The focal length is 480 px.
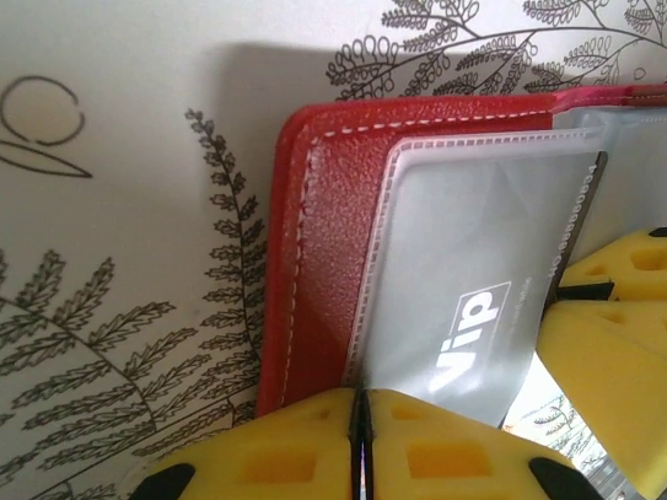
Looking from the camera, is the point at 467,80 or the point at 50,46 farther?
the point at 467,80

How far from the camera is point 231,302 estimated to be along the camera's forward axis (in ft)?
0.245

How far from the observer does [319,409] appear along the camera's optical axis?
0.263 feet

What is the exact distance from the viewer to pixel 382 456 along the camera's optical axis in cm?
6.5

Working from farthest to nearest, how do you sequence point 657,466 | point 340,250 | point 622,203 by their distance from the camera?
point 622,203 → point 657,466 → point 340,250

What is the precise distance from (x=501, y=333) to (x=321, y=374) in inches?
1.92

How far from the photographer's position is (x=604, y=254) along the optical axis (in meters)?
0.121

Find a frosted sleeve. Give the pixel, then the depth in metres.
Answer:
[469, 246], 0.089 metres

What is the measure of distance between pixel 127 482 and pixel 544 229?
9.1 cm

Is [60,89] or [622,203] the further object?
[622,203]

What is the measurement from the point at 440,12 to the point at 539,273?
0.062 m

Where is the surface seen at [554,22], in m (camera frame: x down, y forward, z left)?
(-0.045, 0.091, -0.044)

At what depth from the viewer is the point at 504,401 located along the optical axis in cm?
13.0

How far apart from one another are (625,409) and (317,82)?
3.58 inches

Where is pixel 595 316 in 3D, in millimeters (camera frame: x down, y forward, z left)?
(15, 104, -58)

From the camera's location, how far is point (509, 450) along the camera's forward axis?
2.56 inches

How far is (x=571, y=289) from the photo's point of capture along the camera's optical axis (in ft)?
0.372

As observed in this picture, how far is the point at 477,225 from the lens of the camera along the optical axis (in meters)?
0.087
